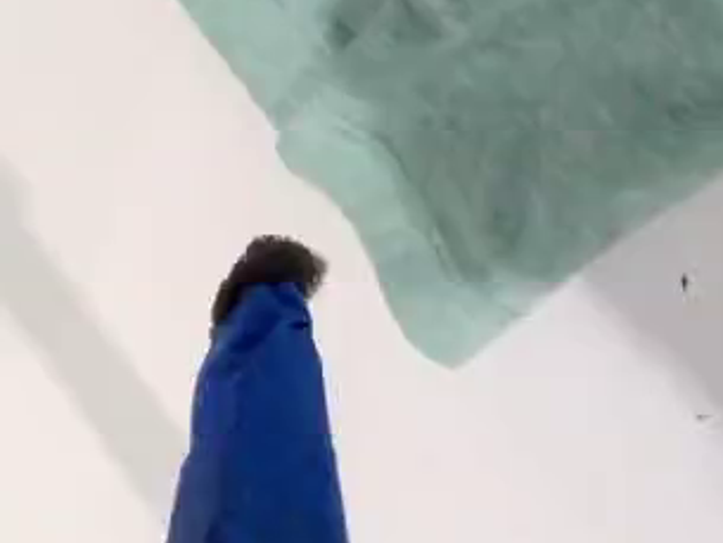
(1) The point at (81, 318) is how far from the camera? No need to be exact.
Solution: Approx. 12 inches
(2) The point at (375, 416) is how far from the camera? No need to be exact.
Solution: Approx. 10 inches
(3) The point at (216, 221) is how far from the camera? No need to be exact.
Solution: Approx. 10 inches
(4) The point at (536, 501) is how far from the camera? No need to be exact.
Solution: Approx. 9 inches
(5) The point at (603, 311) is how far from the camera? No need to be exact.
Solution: Approx. 8 inches
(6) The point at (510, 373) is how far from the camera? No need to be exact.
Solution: Approx. 9 inches
